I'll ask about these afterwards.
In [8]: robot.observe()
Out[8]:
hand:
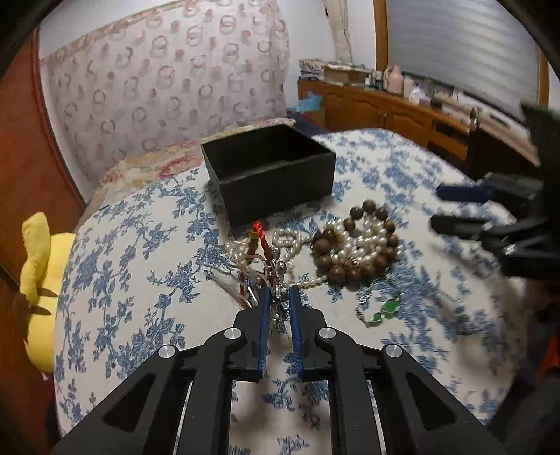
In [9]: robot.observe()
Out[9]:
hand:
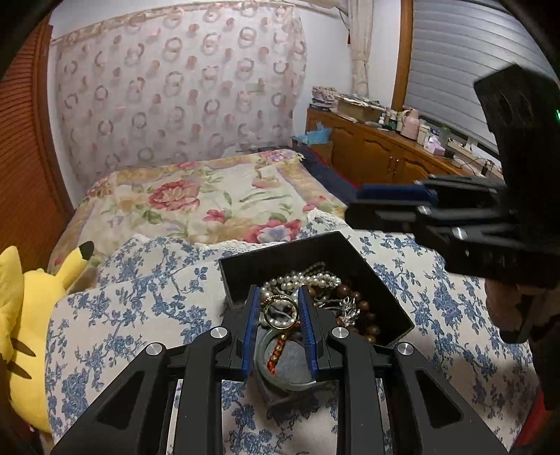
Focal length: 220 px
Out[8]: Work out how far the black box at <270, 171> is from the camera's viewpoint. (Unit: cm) 19.6 cm
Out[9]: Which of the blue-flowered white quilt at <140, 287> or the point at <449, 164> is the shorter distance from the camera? the blue-flowered white quilt at <140, 287>
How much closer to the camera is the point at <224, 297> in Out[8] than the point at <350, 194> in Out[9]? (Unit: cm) 80.7 cm
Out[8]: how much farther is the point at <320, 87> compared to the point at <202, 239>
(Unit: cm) 139.8 cm
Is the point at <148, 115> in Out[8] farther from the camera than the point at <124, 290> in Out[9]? yes
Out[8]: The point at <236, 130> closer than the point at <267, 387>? no
